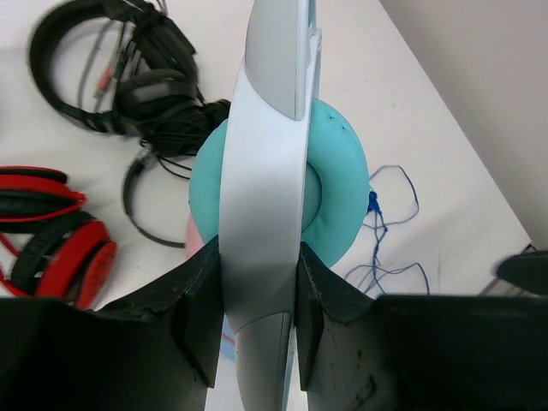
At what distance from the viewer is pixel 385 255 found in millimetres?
480

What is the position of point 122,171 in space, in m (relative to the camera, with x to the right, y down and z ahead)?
(-0.174, -0.042, 0.385)

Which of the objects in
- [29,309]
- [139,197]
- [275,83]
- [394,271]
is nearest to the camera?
[29,309]

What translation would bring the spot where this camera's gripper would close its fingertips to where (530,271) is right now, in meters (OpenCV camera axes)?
(0.130, 0.014, 0.012)

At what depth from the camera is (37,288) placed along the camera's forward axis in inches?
10.44

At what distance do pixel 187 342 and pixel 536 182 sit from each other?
28.28 inches

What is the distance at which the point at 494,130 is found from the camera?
618 mm

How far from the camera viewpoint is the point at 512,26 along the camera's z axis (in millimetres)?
530

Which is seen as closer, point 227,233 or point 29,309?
point 29,309

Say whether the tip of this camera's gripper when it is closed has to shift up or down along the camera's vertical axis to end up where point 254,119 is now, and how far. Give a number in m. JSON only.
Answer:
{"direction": "up", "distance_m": 0.047}

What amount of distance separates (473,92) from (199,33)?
0.50m

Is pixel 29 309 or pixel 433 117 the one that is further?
pixel 433 117

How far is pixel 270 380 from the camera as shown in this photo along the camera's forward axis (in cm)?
12.2

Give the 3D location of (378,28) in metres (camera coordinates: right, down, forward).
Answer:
(0.194, -0.333, 0.618)

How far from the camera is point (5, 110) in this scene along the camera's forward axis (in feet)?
1.18

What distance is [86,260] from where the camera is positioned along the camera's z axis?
28.4cm

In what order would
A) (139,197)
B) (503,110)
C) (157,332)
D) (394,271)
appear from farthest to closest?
(503,110), (394,271), (139,197), (157,332)

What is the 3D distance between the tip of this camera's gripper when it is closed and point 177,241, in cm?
25.8

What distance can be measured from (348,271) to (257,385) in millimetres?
343

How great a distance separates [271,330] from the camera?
0.391ft

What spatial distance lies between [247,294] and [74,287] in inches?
9.01

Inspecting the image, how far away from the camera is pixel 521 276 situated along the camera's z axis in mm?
165

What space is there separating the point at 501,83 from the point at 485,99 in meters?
0.04

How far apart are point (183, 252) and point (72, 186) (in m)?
0.14

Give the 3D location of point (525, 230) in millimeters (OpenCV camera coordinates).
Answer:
(487, 43, 644)

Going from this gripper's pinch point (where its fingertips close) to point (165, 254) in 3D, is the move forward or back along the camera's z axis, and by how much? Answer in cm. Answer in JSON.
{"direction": "forward", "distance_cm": 22.7}
